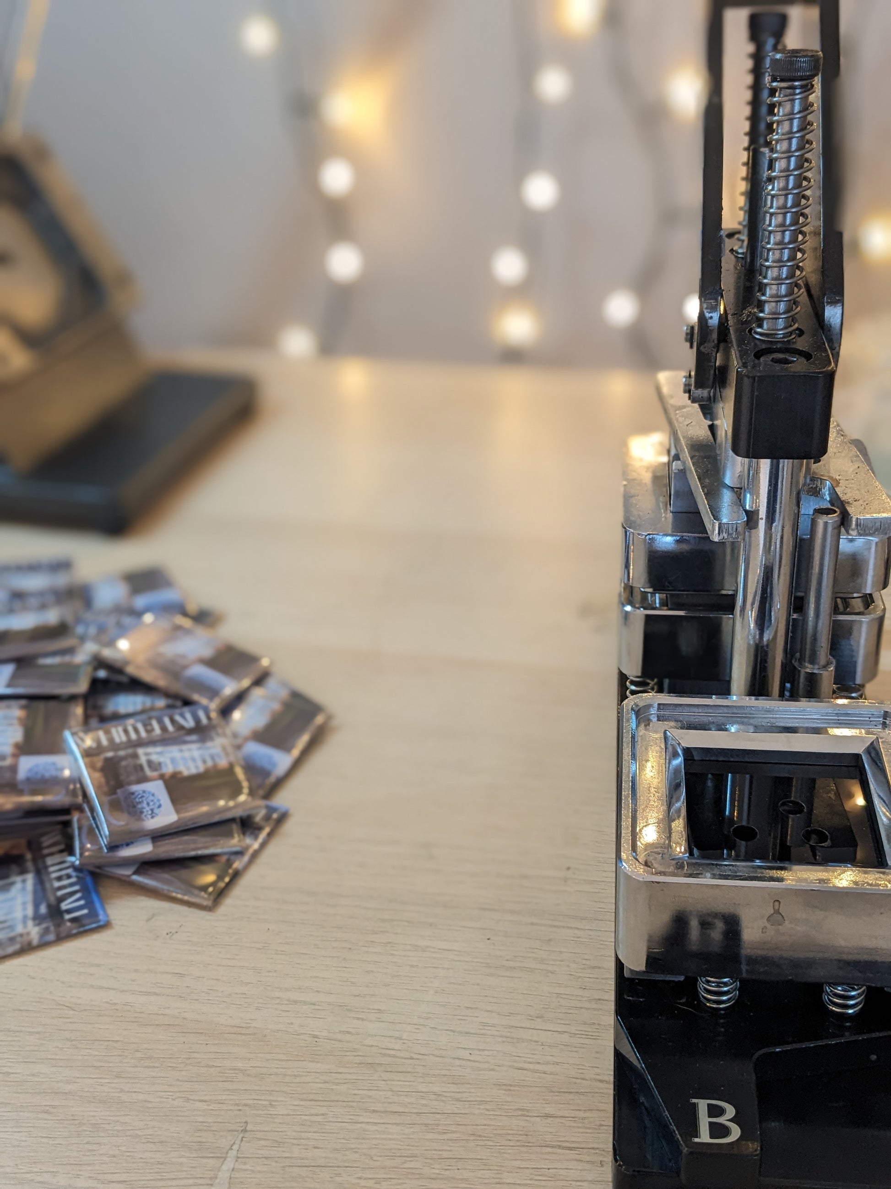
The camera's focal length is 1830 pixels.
### Compute the norm of the vector from the black spring-loaded shaft at (785,193) to the spot at (807,421). A rough figure will do.
0.07 meters

### Say the depth of the spot at (795,412). A rough figure will do.
0.52 meters

### Given the black spring-loaded shaft at (785,193) and the spot at (436,861), return the one closer to the camera.
the black spring-loaded shaft at (785,193)

### Compute the depth of the spot at (807,421) in camera coordinates. A rough figure will do.
0.52 meters

